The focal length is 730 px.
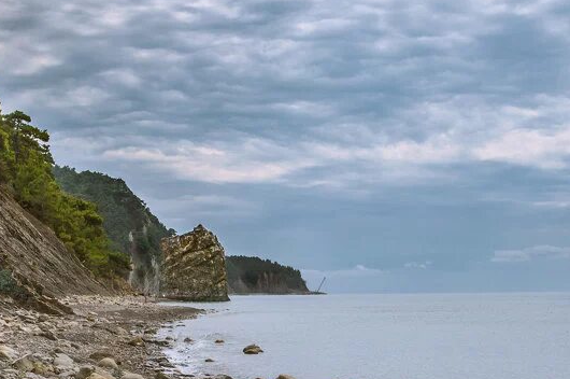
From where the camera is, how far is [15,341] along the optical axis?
23.5 metres

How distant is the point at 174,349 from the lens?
3899cm

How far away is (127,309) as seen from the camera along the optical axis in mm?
71926

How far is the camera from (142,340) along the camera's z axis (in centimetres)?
3859

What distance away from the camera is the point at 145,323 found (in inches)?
2206

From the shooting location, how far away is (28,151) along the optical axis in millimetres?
73810

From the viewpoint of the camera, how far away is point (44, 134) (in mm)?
76977

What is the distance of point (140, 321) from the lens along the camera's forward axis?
5728cm

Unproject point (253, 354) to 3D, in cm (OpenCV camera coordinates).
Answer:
(-183, 912, 4021)

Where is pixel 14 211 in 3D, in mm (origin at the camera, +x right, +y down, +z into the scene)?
(-25953, 2124, 67947)

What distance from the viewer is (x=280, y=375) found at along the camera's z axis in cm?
3035
